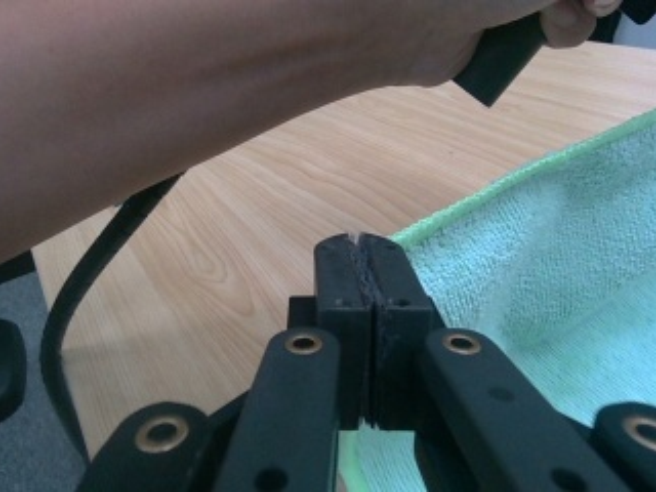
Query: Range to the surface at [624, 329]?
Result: 8.2 inches
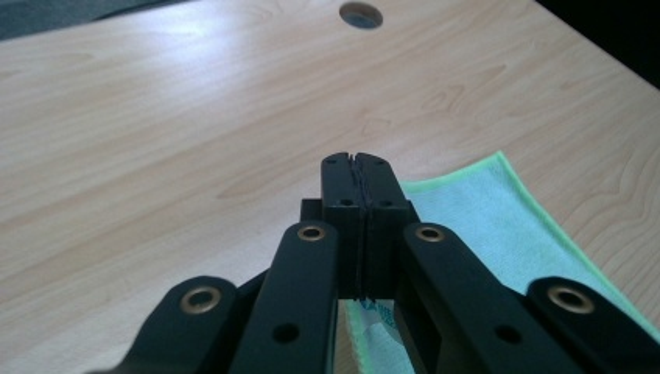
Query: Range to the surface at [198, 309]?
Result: 2.4 inches
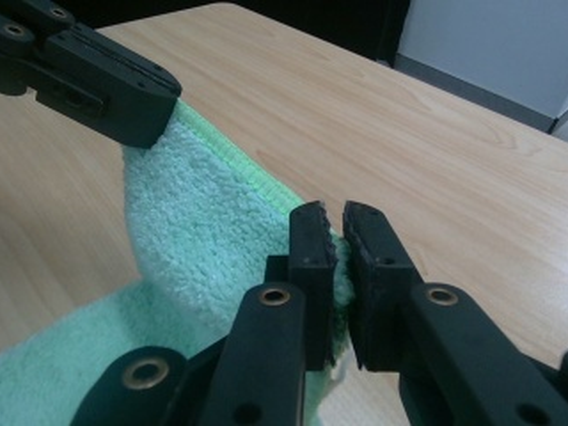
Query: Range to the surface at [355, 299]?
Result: 3.2 inches
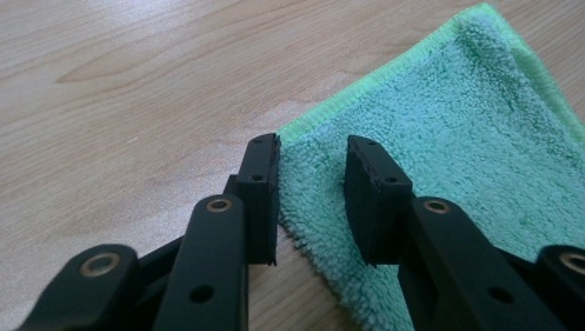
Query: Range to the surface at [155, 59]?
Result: 4.9 inches
